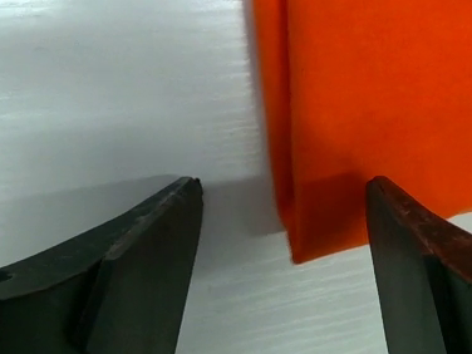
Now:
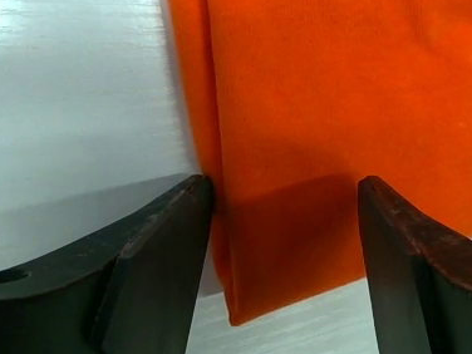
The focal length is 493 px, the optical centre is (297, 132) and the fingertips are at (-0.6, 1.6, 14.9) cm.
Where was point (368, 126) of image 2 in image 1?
[435, 78]
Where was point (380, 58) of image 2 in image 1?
[446, 9]
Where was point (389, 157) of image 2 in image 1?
[450, 111]
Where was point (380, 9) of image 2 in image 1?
out of view
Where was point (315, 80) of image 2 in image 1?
[382, 29]
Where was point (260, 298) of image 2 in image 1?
[322, 240]
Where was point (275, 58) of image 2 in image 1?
[347, 7]
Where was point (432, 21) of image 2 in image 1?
out of view
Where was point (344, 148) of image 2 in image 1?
[410, 100]
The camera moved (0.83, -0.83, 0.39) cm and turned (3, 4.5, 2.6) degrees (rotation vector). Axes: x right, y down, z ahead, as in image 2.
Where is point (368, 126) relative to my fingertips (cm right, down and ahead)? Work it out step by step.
Same point in image 1: (435, 78)
Lens distortion: small
With the camera's turn undone = (435, 78) rotated by (-3, -4.5, -2.6) degrees = (392, 100)
Shift in y = 100 - 126 = -26 px
Pixels from centre = 100 - 132 = -32 px
Depth = (focal length × move down - pixels from centre × move ahead) / shift = (493 × (-0.83) - (-32) × 0.39) / (-26) = (-409.19 - (-12.48)) / (-26) = -396.71 / (-26) = 15.3 cm
Right of the camera = (x - centre x) × depth / focal length = (368 - 297) × 15.3 / 493 = 2.2 cm
Down from the camera = (y - centre y) × depth / focal length = (126 - 132) × 15.3 / 493 = -0.2 cm
From the fingertips = (right, down, depth) - fingertips = (2.2, -0.2, 15.3) - (-0.6, 1.6, 14.9) = (2.8, -1.8, 0.4) cm
Would closing now pinch that exact spot? no
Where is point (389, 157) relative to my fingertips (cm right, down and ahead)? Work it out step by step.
Same point in image 1: (450, 111)
Lens distortion: small
With the camera's turn undone = (450, 111) rotated by (-3, -4.5, -2.6) degrees = (408, 131)
Shift in y = 131 - 157 = -26 px
Pixels from centre = 131 - 132 = -1 px
Depth = (focal length × move down - pixels from centre × move ahead) / shift = (493 × (-0.83) - (-1) × 0.39) / (-26) = (-409.19 - (-0.39)) / (-26) = -408.8 / (-26) = 15.7 cm
Right of the camera = (x - centre x) × depth / focal length = (389 - 297) × 15.7 / 493 = 2.9 cm
Down from the camera = (y - centre y) × depth / focal length = (157 - 132) × 15.7 / 493 = 0.8 cm
From the fingertips = (right, down, depth) - fingertips = (2.9, 0.8, 15.7) - (-0.6, 1.6, 14.9) = (3.5, -0.8, 0.8) cm
Would closing now pinch that exact spot? maybe
